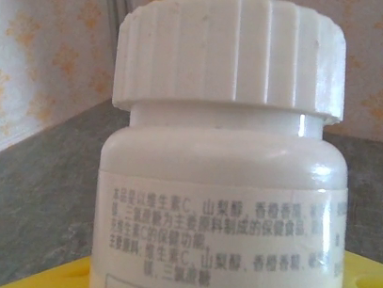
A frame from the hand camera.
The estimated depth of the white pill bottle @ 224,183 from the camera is 50 millimeters.
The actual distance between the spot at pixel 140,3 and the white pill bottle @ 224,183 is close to 695 millimeters.
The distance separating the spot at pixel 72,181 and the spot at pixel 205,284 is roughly 451 millimeters.
